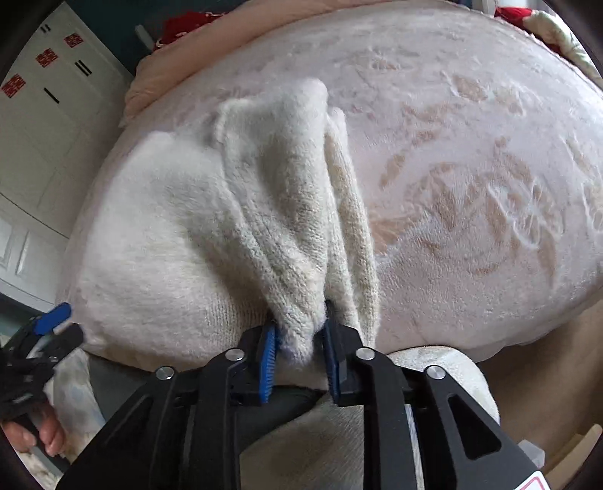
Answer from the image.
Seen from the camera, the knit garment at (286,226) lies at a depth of four inches.
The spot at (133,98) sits twenty-eight inches from the camera.
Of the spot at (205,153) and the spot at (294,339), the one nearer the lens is the spot at (294,339).
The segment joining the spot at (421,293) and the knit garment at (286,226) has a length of three inches.
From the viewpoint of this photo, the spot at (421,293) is five inches away.
